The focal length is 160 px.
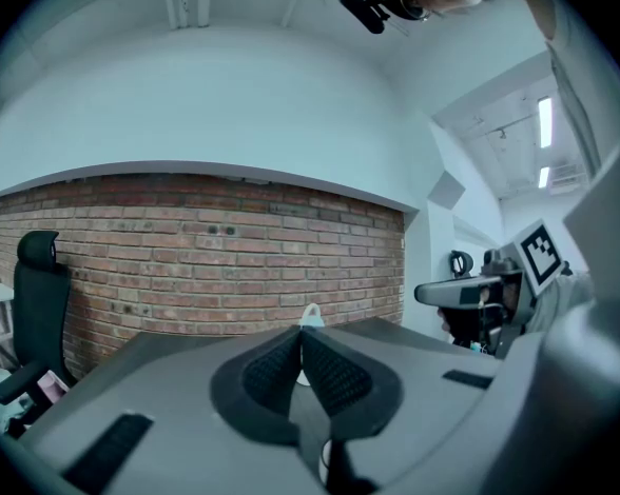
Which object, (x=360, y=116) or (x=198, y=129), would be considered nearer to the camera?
(x=198, y=129)

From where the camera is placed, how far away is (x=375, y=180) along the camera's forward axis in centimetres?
76.6

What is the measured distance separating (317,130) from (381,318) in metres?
1.05

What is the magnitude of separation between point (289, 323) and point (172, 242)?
2.012 feet

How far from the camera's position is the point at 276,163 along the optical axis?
1.863 ft

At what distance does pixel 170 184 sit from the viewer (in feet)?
1.71

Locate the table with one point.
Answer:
(193,384)

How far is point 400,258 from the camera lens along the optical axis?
0.99 m

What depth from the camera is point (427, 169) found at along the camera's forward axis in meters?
0.84

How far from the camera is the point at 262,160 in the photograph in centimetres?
54.7

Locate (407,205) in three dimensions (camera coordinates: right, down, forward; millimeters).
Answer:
(594, -253, 872)

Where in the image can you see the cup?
(315, 321)

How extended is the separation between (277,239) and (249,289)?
24.6 centimetres

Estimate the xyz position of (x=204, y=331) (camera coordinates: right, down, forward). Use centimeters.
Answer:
(-43.4, 34.8, 53.4)

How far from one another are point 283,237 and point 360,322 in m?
0.59

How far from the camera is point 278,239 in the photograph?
693 mm

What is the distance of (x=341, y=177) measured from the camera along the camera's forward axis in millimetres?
678

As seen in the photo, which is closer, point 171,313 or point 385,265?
point 171,313

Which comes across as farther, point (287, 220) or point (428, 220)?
point (428, 220)
